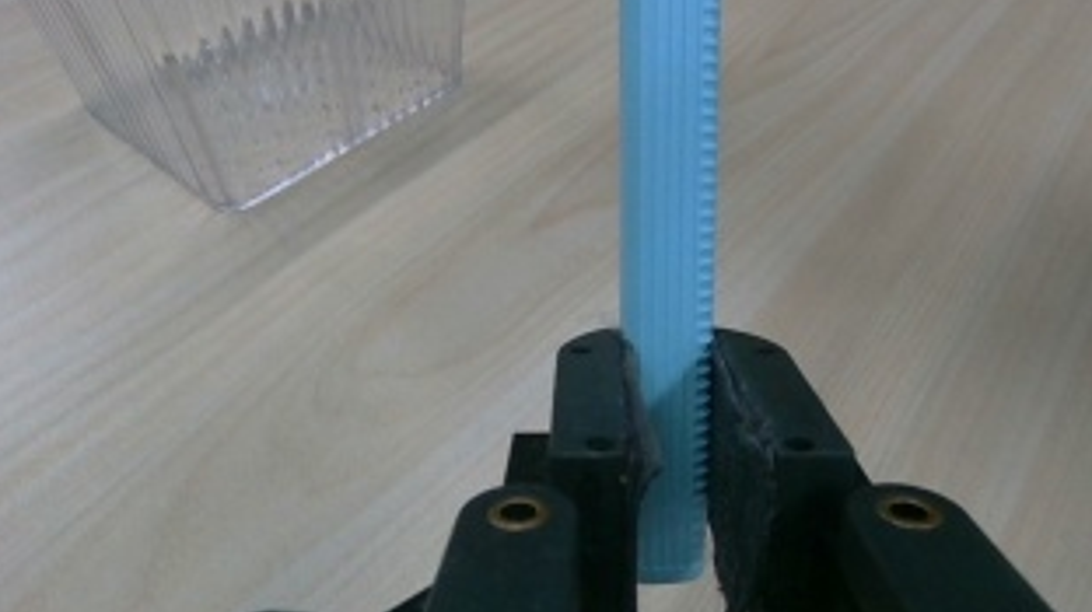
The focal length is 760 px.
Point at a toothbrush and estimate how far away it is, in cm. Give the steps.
Pixel: (673, 274)
Opposite edges: (621, 251), (712, 251)
Size in the image = 712 − 621 = 91 px
Real size ≈ 1.0 cm
Depth = focal length × real size / size in the image = 760 × 1.0 / 91 = 8.4 cm
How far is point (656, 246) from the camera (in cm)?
8.5
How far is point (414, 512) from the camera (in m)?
0.169
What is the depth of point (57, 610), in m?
0.148
